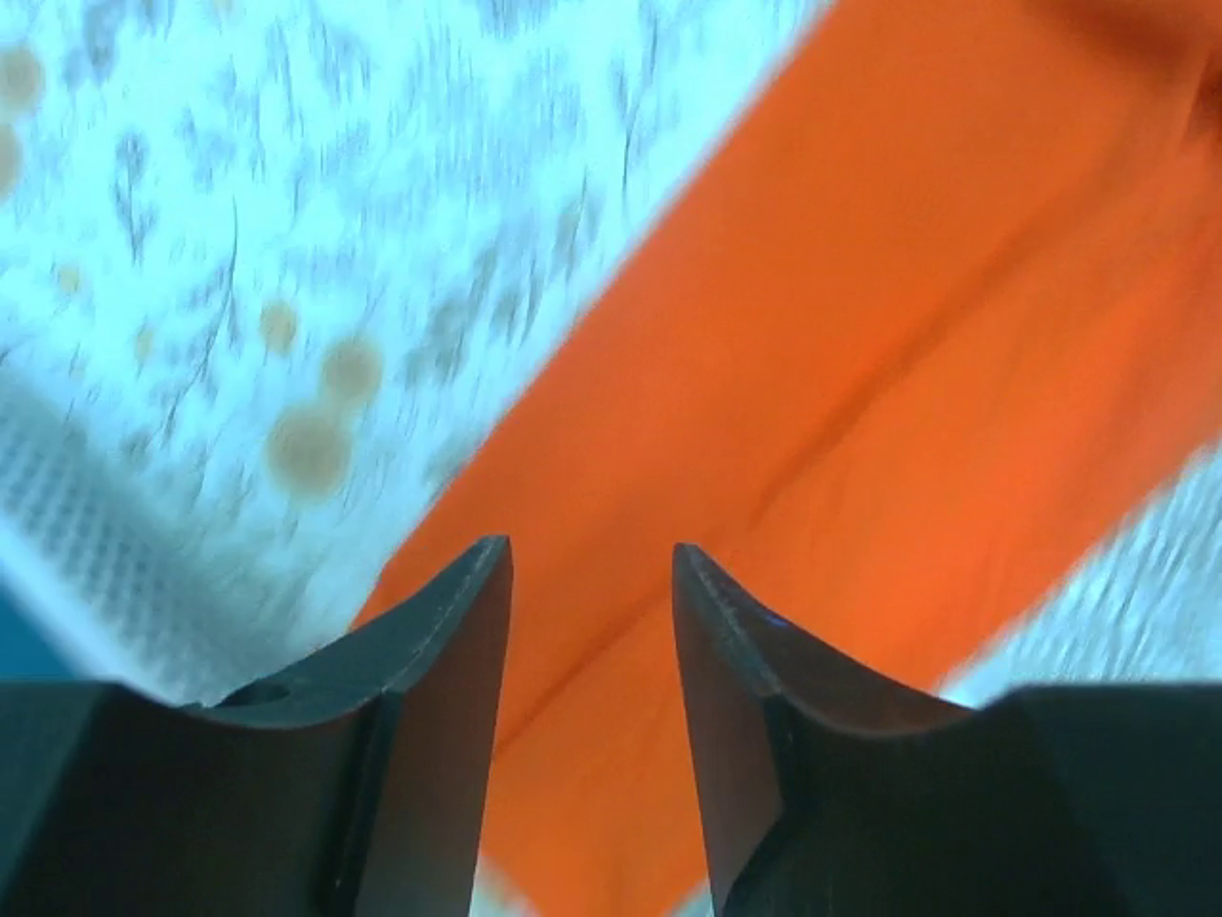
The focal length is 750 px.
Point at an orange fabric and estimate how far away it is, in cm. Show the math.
Position in the image: (905, 352)
Opposite edges: (662, 224), (1020, 611)
Size in the image = √((1020 − 662)² + (611 − 224)²) = 527 px
Real size ≈ 19.2 cm
Depth = focal length × real size / size in the image = 750 × 19.2 / 527 = 27.3 cm
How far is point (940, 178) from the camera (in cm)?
25.2
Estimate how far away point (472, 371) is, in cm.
29.7
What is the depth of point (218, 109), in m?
0.30
